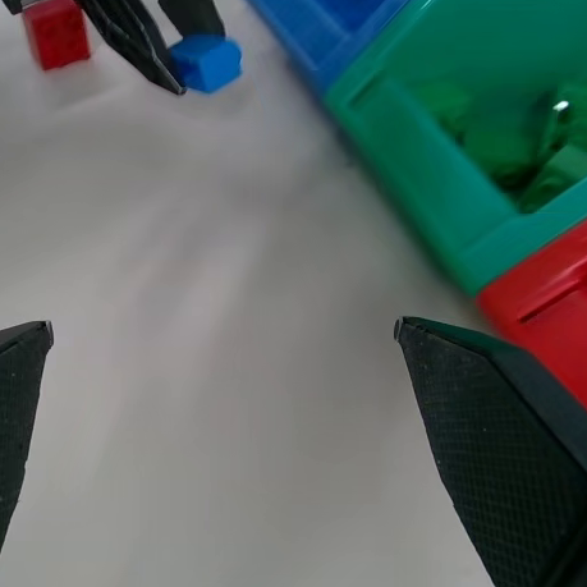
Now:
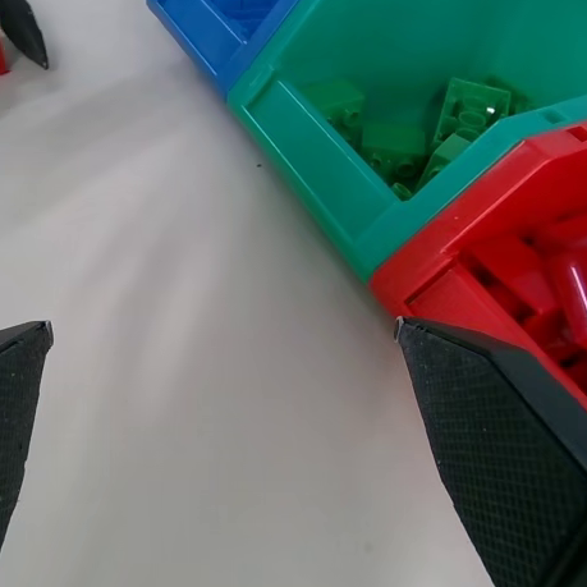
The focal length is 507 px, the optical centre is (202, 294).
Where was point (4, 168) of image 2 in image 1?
[91, 154]
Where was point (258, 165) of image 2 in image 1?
[350, 165]
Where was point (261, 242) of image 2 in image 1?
[354, 246]
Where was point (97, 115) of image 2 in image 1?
[183, 104]
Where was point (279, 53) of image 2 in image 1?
[388, 50]
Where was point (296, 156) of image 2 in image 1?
[400, 160]
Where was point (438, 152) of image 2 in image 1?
[553, 164]
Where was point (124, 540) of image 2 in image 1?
[220, 542]
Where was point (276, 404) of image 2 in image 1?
[372, 416]
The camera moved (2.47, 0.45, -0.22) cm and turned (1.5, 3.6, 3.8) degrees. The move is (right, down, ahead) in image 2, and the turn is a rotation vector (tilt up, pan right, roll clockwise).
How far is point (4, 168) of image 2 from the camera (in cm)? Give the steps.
Match in image 1: (91, 154)
Lens distortion: small
With the camera's turn undone = (91, 154) rotated by (-1.5, -3.6, -3.8) degrees = (49, 175)
Shift in x = 49 − 4 = 45 px
Pixels from centre = 49 − 202 = -153 px
Depth = (focal length × move right − pixels from centre × move ahead) ÷ shift = (507 × 2.47 − (-153) × (-0.22)) ÷ 45 = (1252.29 − 33.66) ÷ 45 = 1218.63 ÷ 45 = 27.1 cm
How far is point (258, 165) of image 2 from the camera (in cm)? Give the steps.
Match in image 1: (350, 165)
Lens distortion: small
With the camera's turn undone = (350, 165) rotated by (-1.5, -3.6, -3.8) degrees = (307, 173)
Shift in x = 307 − 258 = 49 px
Pixels from centre = 307 − 202 = 105 px
Depth = (focal length × move right − pixels from centre × move ahead) ÷ shift = (507 × 2.47 − 105 × (-0.22)) ÷ 49 = (1252.29 − (-23.1)) ÷ 49 = 1275.39 ÷ 49 = 26.0 cm
